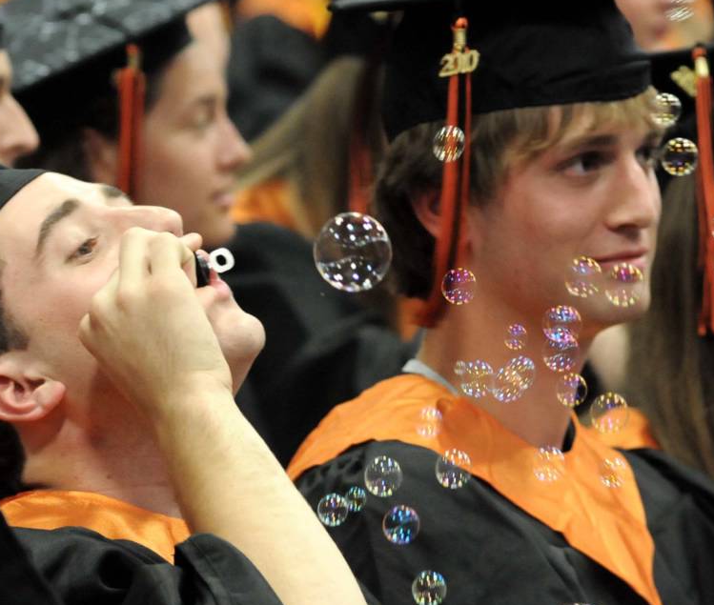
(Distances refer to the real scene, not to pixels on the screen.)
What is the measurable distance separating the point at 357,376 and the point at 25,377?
332cm

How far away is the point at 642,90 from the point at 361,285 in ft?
2.06

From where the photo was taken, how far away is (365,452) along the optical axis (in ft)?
17.9

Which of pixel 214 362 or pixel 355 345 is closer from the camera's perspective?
pixel 214 362

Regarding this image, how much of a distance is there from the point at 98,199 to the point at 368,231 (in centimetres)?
52

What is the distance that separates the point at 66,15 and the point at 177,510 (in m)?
3.36

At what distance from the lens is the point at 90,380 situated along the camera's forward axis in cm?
491

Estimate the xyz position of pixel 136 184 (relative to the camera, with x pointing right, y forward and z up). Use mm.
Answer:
(-508, 8145, 273)

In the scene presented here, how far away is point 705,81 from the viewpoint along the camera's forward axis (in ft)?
20.8

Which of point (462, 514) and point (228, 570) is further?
point (462, 514)

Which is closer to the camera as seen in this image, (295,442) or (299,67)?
(295,442)

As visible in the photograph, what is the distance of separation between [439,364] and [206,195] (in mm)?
2665

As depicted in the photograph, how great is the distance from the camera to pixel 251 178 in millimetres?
9662

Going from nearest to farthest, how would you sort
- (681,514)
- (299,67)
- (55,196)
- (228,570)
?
(228,570)
(55,196)
(681,514)
(299,67)

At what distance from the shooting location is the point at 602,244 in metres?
5.48

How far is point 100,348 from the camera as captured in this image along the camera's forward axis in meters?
4.55

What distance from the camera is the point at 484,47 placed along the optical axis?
18.5 ft

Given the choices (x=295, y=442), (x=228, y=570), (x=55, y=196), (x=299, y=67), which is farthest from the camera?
(x=299, y=67)

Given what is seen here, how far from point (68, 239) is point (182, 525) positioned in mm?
430

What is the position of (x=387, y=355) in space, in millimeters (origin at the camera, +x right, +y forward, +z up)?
(71, 8188, -124)

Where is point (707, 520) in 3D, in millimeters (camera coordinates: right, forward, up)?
(616, 6203, -383)

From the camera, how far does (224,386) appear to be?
443cm

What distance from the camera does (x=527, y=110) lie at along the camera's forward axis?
5.59 m
